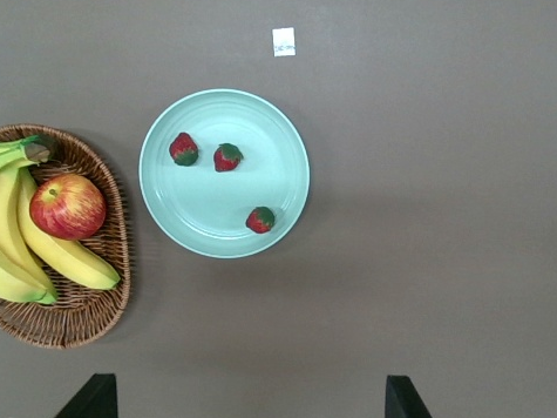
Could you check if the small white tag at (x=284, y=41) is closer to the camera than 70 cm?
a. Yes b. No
a. Yes
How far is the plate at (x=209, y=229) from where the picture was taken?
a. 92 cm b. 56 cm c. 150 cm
b. 56 cm
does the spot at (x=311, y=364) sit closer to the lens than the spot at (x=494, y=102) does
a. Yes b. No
b. No
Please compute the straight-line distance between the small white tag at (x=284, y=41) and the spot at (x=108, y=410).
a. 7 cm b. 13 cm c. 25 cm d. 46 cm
d. 46 cm
